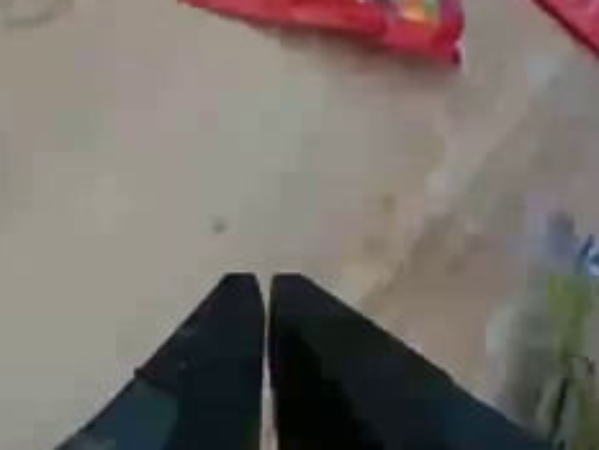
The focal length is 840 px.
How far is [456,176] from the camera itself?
217 millimetres

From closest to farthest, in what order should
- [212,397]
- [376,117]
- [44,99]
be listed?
[212,397], [44,99], [376,117]

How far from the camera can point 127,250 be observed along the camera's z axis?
165 millimetres

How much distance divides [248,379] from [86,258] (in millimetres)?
94

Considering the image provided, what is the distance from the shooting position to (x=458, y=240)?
20.9 centimetres

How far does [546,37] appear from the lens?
25.9 centimetres

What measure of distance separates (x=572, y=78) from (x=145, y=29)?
0.430 feet

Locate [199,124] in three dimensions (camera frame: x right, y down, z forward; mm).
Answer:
(-23, -23, 186)

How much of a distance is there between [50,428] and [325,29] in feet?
0.404

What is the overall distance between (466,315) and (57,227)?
0.316ft

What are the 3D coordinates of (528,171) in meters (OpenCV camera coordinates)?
(0.059, -0.015, 0.231)

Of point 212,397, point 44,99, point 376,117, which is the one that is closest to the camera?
point 212,397

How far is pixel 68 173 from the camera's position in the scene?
0.165 m

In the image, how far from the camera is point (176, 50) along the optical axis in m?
0.192

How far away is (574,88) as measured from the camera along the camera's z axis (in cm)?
25.3

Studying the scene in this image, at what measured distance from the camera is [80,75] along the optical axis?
0.581 ft

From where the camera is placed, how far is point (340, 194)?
197 millimetres

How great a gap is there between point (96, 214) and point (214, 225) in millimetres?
26

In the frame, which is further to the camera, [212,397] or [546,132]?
[546,132]

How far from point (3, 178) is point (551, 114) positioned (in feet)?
0.509

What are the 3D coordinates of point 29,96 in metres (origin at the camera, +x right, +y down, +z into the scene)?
(-0.057, -0.027, 0.169)
